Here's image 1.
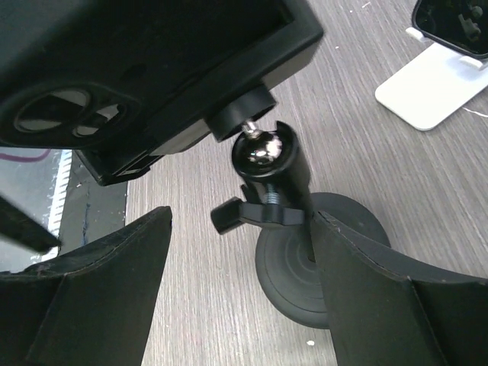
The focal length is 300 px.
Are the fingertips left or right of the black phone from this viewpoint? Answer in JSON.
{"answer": "left"}
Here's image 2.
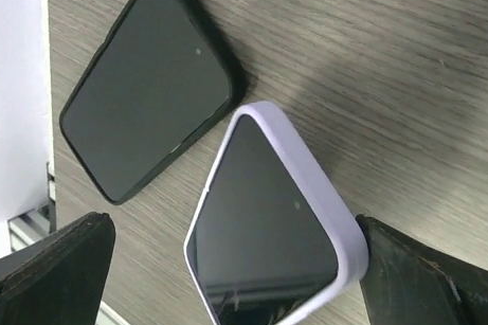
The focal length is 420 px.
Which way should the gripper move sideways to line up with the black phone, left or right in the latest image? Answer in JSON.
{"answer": "left"}
